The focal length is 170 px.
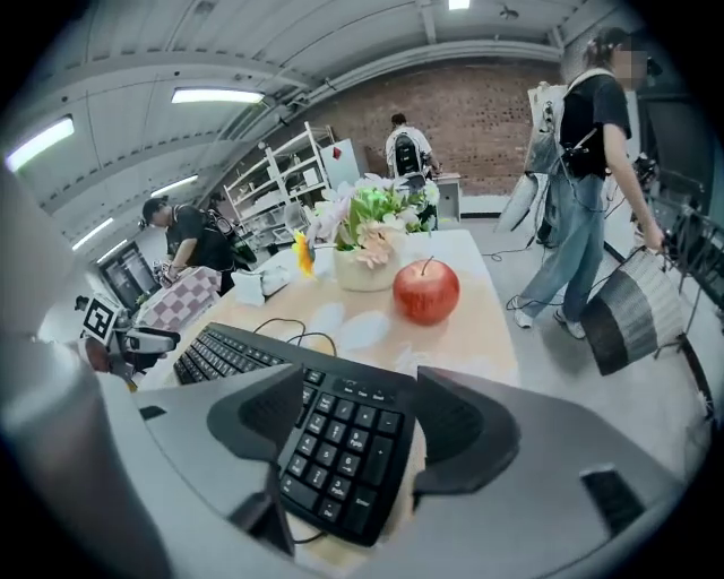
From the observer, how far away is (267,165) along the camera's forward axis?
288.6 centimetres

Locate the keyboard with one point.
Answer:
[334,447]

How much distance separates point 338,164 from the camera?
2.25 m

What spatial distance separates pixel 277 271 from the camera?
39.2 centimetres

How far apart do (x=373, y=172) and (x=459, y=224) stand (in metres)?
1.71

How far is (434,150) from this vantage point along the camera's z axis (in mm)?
2113

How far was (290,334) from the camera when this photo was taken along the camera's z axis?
24.2cm

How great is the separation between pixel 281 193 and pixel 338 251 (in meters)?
3.61

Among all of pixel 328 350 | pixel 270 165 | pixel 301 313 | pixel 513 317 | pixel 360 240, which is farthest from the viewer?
pixel 270 165

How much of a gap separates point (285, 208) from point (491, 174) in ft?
10.98

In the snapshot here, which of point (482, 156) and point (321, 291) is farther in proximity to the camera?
point (482, 156)

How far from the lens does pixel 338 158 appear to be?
219.3 centimetres

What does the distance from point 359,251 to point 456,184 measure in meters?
2.48

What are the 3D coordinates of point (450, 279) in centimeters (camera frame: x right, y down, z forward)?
(9.8, -0.5, 16.9)

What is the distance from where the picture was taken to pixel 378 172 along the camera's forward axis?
2668 mm

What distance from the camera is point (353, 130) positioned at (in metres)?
2.33

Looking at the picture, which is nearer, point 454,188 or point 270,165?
point 454,188

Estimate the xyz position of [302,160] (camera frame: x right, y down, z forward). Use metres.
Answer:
(-1.141, -2.529, 2.932)
